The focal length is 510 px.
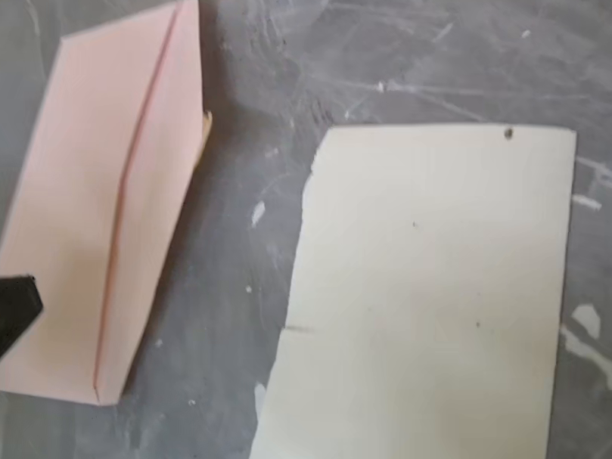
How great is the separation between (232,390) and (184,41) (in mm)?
190

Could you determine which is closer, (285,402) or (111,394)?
(285,402)

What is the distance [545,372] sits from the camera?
0.552 ft

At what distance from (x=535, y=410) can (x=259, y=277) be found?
11.4cm

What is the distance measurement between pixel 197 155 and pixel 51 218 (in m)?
0.109

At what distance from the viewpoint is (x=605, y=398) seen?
0.525 ft

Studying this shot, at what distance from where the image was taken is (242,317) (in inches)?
8.69

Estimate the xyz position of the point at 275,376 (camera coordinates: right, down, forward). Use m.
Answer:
(-0.013, 0.055, 0.206)

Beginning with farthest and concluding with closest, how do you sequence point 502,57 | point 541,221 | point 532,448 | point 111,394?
point 111,394 > point 502,57 > point 541,221 > point 532,448

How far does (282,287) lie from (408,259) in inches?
2.14

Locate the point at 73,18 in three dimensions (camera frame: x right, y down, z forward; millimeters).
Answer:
(-174, -147, 367)

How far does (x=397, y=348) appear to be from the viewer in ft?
0.622

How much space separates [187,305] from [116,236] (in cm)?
6.5

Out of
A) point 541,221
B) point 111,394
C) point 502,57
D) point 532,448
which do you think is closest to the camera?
point 532,448

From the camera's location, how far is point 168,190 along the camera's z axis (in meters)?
0.259

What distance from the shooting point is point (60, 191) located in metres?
0.301

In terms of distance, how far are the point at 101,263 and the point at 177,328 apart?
6.4cm

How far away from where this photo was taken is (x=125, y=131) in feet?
0.962

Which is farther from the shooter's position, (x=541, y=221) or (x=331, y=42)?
(x=331, y=42)

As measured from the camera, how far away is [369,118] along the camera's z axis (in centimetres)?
22.7

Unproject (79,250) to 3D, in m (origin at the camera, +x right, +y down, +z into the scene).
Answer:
(-0.126, 0.011, 0.277)

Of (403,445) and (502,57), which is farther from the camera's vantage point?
(502,57)

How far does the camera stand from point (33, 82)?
358mm
